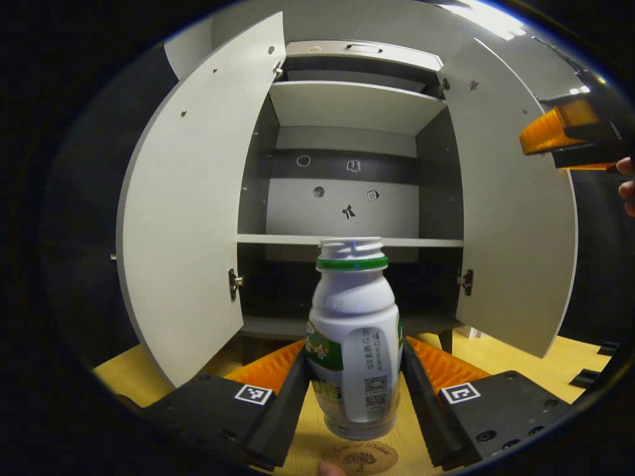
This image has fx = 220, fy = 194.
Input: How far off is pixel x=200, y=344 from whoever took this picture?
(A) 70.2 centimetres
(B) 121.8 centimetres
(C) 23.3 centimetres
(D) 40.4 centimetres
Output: C
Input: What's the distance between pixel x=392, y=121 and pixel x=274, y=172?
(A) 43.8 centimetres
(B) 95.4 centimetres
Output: A
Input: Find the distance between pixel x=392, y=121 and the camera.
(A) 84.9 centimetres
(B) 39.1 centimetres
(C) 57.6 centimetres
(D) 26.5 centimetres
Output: C
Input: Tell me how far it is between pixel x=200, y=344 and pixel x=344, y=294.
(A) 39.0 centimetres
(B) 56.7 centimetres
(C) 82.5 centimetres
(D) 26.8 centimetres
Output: D
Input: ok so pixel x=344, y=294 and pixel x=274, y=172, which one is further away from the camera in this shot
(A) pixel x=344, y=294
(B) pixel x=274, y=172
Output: B
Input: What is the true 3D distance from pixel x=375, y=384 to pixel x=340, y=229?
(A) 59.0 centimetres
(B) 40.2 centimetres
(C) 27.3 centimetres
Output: A
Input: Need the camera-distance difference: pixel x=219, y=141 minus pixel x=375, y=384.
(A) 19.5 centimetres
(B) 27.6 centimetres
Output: A
